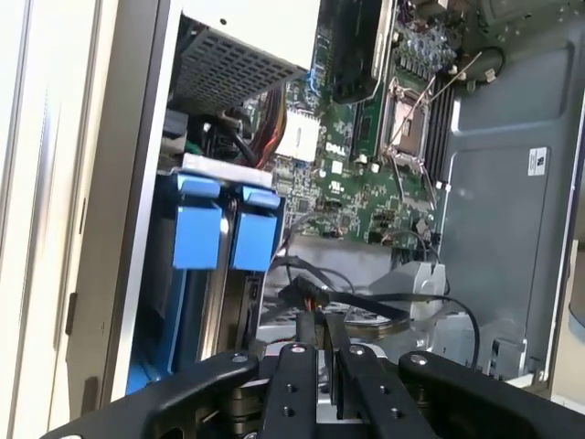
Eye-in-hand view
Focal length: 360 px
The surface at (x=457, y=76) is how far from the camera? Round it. I'd estimate 43 cm.
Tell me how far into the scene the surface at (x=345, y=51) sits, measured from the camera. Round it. 33 cm from the camera.
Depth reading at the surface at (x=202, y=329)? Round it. The camera is 17 cm from the surface at (x=202, y=329).
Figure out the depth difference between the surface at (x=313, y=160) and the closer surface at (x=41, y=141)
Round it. The gap is 9 cm.
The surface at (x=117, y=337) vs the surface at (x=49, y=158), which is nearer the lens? The surface at (x=117, y=337) is the nearer one.
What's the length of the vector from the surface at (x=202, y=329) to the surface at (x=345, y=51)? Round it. Straight line: 28 cm.
